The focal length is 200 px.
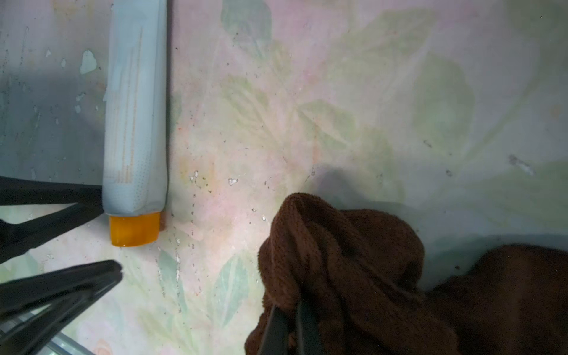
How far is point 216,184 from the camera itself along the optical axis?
0.142m

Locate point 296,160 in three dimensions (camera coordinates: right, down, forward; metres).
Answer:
(0.007, -0.013, 0.124)

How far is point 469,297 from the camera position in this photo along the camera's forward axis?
0.293ft

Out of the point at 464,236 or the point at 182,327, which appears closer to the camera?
the point at 464,236

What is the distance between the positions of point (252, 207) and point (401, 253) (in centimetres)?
8.9

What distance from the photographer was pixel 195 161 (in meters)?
0.146

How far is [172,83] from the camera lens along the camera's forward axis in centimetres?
14.9

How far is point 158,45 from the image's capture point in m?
0.138

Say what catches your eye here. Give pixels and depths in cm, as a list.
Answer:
- brown cloth (353, 261): 8.8 cm

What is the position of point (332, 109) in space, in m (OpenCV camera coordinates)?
(0.028, -0.039, 0.116)

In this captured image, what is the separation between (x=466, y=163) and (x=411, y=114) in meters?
0.034

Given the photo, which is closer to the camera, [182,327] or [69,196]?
[69,196]

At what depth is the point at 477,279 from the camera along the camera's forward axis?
0.091m

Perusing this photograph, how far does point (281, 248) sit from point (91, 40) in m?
0.236

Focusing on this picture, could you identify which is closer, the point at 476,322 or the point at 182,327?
the point at 476,322

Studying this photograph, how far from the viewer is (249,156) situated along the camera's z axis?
13.3 cm

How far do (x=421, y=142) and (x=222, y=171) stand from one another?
0.121 metres

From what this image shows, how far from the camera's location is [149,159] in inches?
5.43
